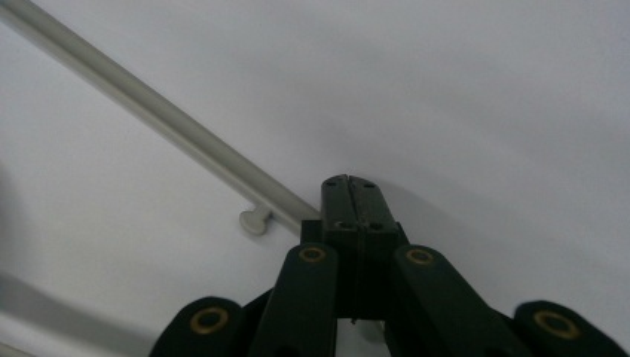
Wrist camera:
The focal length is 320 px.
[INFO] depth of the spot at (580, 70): 132 mm.
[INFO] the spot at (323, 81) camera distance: 129 mm.
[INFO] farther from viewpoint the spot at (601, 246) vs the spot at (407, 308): The spot at (601, 246).
